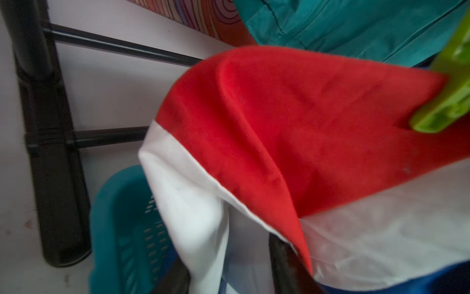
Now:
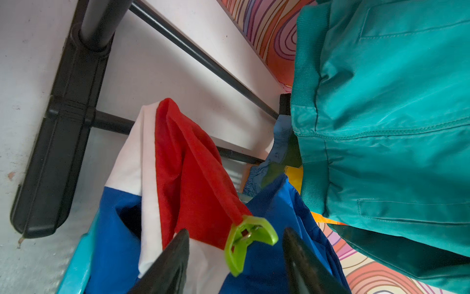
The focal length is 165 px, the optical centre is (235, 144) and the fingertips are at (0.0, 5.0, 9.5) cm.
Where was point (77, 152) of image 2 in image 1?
[74, 174]
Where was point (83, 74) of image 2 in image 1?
[43, 103]
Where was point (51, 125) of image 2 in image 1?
[37, 159]
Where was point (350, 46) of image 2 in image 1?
out of view
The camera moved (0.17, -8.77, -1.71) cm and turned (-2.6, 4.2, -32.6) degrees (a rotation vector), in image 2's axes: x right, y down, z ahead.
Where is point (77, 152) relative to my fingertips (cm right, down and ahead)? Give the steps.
In image 1: (74, 174)
Lens distortion: small
With the camera's turn undone = (74, 174) rotated by (2.6, -4.2, 32.6) degrees = (60, 66)
Shift in y = 66 - 152 = -86 px
Pixels from centre = 66 - 144 = -78 px
Depth = (focal length · move down - pixels from centre · move ahead) / shift = (165 · (-8.77) - (-78) · (-1.71)) / (-86) = (-1447.05 - 133.38) / (-86) = -1580.43 / (-86) = 18.4 cm
Right of the camera ≈ -17.8 cm
Down from the camera ≈ 0.8 cm
Offset = (right, down, depth) - fingertips = (-17.8, 0.8, 18.4) - (0.0, 5.0, 9.5) = (-17.8, -4.2, 8.9) cm
Is that point where the fingertips would close? no
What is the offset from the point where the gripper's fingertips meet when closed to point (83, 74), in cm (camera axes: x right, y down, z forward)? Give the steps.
In image 1: (43, 103)
Lens distortion: small
With the camera's turn undone = (43, 103) rotated by (2.6, -4.2, 32.6) degrees = (69, -21)
Shift in y = -21 - 74 = -95 px
Pixels from centre = -21 - 144 = -165 px
Depth = (focal length · move down - pixels from centre · move ahead) / shift = (165 · (-8.77) - (-165) · (-1.71)) / (-95) = (-1447.05 - 282.15) / (-95) = -1729.2 / (-95) = 18.2 cm
Right of the camera ≈ -17.0 cm
Down from the camera ≈ -7.3 cm
Offset = (right, down, depth) - fingertips = (-17.0, -7.3, 18.2) - (0.0, 5.0, 9.5) = (-17.0, -12.3, 8.7) cm
Is that point where the fingertips would close? no
